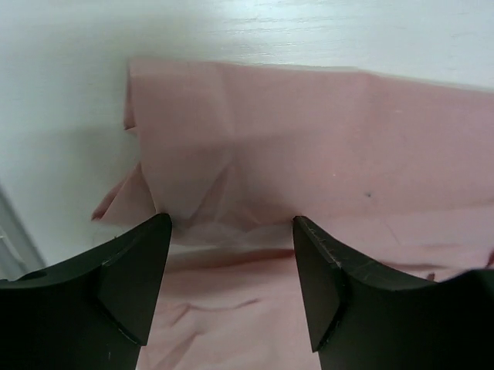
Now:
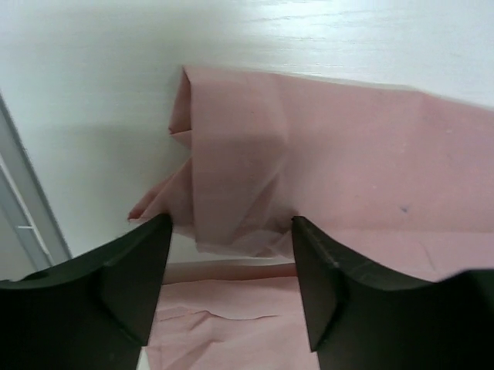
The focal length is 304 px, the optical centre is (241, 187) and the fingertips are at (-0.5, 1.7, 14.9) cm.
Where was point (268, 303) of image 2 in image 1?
[247, 289]
